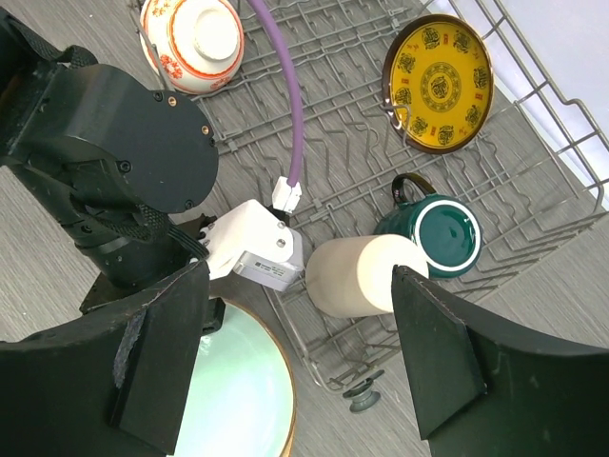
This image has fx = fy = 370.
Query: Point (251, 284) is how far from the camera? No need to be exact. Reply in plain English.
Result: The estimated depth of point (251, 284) from the camera is 0.40 m.
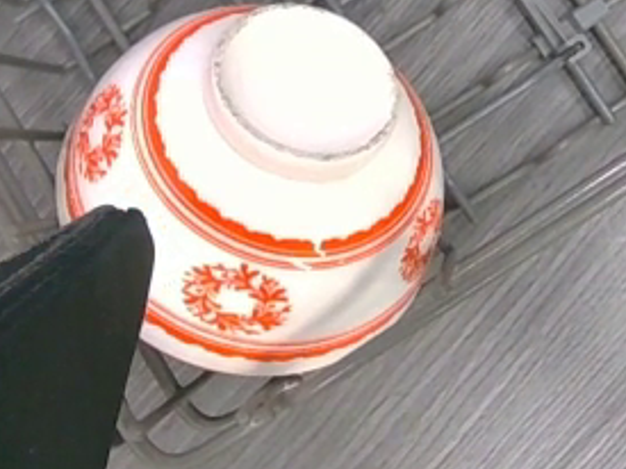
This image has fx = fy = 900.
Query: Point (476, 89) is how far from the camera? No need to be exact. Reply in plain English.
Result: The estimated depth of point (476, 89) from the camera is 0.30 m.
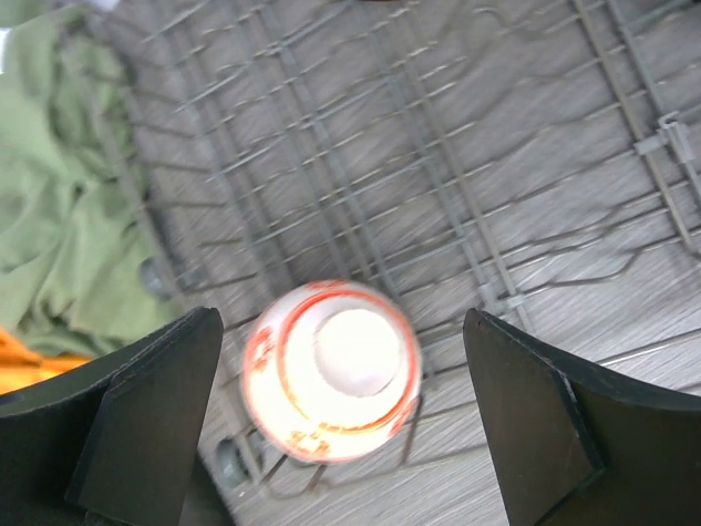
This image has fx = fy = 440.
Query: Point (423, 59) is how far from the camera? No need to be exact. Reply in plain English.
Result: The estimated depth of point (423, 59) from the camera is 0.29 m.
